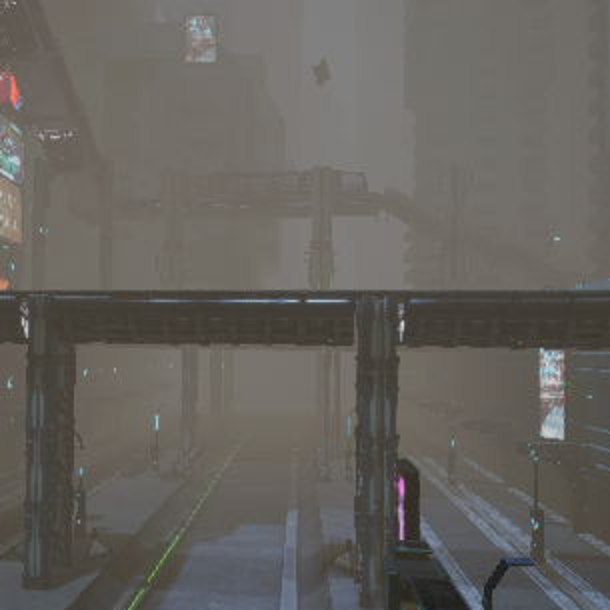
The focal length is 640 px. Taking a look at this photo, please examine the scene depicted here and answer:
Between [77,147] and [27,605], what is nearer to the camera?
[27,605]

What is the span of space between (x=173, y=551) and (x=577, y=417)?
80.5 ft

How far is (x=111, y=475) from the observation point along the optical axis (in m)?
48.3

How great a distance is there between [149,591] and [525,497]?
94.8 ft

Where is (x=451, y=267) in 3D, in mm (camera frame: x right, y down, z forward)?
(14892, -3832, 71010)

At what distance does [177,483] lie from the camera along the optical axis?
46252mm

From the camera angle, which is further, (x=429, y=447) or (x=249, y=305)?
(x=429, y=447)

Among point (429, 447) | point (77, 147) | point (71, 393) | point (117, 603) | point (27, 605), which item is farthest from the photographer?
point (429, 447)

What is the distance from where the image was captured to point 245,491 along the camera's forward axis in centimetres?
4944

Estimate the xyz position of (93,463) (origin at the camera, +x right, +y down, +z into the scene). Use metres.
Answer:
(-18.69, 13.83, 53.18)

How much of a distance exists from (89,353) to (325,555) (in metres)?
45.4

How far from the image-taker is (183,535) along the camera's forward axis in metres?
36.1

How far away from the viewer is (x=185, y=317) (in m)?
25.4

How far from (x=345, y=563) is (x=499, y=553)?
343 inches

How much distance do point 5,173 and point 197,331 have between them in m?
56.2

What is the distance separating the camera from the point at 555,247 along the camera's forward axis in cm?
8490

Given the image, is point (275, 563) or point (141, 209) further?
point (141, 209)

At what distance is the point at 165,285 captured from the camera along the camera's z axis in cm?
7044

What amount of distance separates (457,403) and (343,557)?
40467mm

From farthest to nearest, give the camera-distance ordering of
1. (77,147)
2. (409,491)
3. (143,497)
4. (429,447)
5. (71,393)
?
1. (429,447)
2. (77,147)
3. (143,497)
4. (71,393)
5. (409,491)

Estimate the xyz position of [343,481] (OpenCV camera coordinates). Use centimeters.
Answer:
(259, 1367, 4947)

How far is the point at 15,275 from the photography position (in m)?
72.2

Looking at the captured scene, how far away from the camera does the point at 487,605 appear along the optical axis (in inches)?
516
